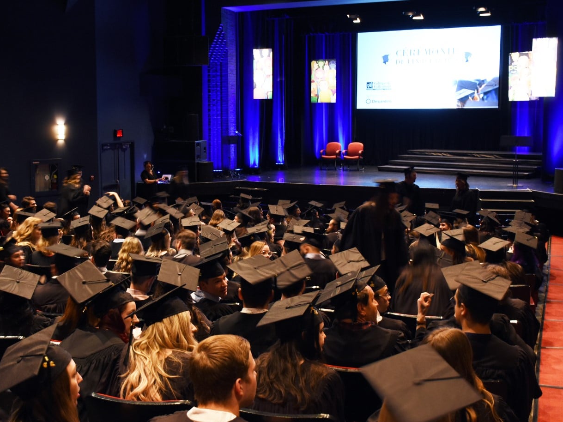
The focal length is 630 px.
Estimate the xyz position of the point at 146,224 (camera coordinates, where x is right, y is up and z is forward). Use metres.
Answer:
(-1.63, -0.16, 7.61)

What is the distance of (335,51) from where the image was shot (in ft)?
64.9

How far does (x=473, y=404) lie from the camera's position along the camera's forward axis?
7.63ft

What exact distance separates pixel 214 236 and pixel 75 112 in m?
8.43

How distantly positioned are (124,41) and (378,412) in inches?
574

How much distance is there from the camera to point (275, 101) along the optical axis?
63.9ft

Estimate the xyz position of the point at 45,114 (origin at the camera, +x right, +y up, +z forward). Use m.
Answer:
(-5.10, 2.09, 13.70)

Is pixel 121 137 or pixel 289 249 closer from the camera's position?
pixel 289 249

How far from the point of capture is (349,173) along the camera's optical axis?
57.6 feet

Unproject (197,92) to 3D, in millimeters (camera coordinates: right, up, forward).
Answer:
(-2223, 3151, 16841)

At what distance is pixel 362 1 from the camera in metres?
16.3

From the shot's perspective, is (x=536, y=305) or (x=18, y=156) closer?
(x=536, y=305)

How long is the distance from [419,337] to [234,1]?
1444cm

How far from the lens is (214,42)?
55.6 ft

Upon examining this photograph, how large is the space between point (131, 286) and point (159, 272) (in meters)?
0.63

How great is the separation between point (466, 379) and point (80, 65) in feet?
44.5

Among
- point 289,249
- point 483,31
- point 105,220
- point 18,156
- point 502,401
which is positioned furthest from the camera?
point 483,31

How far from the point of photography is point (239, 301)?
517cm

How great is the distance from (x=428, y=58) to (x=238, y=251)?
13.0m

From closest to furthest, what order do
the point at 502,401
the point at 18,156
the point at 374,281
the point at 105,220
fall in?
the point at 502,401 < the point at 374,281 < the point at 105,220 < the point at 18,156

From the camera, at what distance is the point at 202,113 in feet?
55.5

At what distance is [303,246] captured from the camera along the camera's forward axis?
6.11m

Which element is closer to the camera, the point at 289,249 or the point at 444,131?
the point at 289,249
